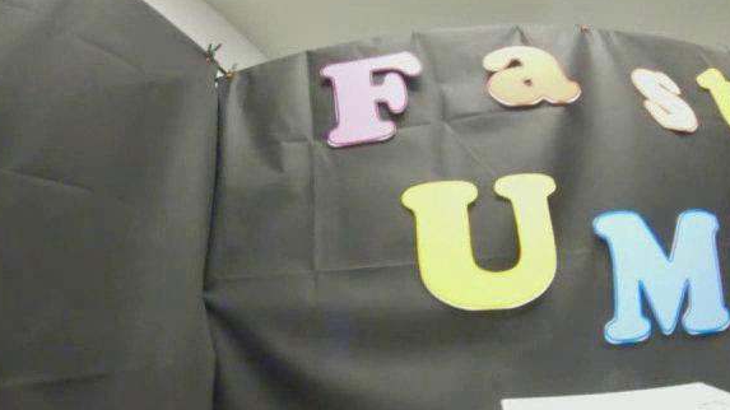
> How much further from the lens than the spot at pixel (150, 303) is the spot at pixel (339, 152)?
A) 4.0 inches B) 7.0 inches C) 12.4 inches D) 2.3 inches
C
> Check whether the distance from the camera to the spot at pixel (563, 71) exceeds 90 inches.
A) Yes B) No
B
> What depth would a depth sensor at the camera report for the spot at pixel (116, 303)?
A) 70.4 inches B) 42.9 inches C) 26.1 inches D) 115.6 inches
C
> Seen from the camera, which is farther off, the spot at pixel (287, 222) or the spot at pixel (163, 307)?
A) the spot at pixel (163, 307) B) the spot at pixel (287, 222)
B
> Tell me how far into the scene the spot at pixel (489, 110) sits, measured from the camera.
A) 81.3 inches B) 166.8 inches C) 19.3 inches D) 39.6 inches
D
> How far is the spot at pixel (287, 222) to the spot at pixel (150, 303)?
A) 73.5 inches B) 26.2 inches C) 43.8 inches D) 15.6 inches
D
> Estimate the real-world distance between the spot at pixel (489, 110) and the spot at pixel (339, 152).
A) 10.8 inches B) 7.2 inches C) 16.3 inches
C
